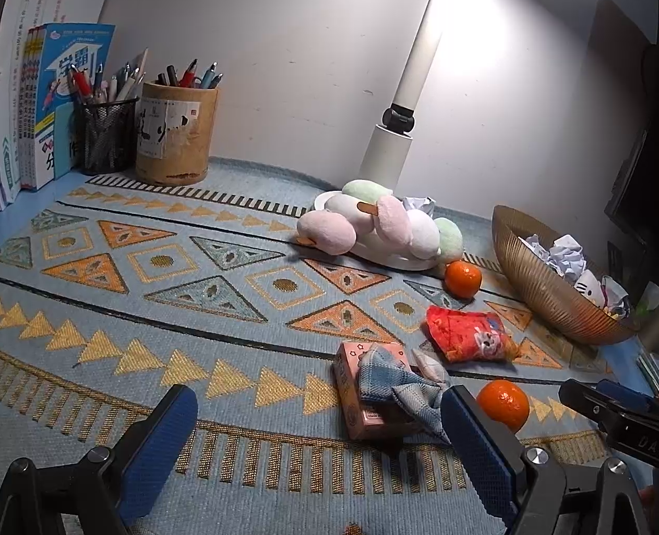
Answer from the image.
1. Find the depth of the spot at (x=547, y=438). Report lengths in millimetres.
about 179mm
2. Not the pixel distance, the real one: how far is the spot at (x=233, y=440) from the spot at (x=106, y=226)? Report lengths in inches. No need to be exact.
about 9in
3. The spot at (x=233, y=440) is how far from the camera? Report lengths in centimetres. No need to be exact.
about 13cm
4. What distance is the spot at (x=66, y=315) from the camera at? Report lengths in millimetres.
about 156mm
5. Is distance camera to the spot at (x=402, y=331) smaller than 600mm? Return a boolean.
true
